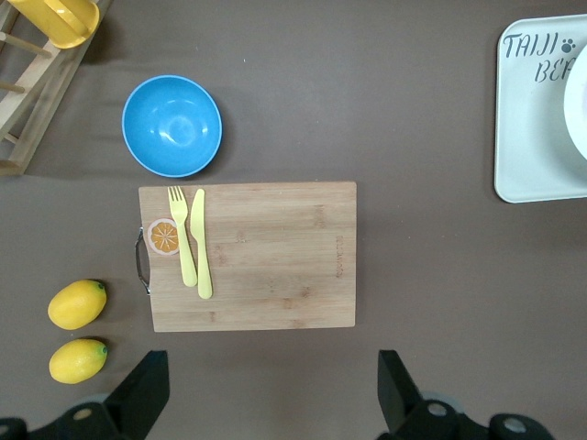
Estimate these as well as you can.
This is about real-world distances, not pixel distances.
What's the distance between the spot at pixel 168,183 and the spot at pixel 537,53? 58.4 cm
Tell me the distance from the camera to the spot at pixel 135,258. 56.7 cm
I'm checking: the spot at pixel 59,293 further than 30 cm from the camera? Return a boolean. true
